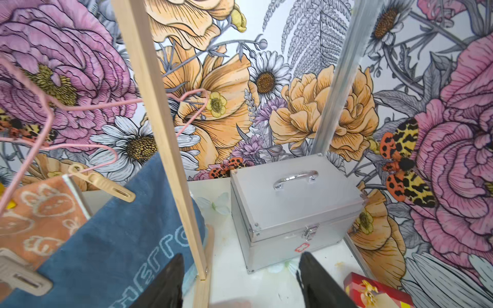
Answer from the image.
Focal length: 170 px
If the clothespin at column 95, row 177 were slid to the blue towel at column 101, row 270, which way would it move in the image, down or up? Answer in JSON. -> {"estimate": "down"}
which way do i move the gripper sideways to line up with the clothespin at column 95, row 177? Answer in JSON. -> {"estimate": "left"}
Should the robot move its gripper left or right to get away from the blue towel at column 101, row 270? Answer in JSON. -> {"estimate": "right"}
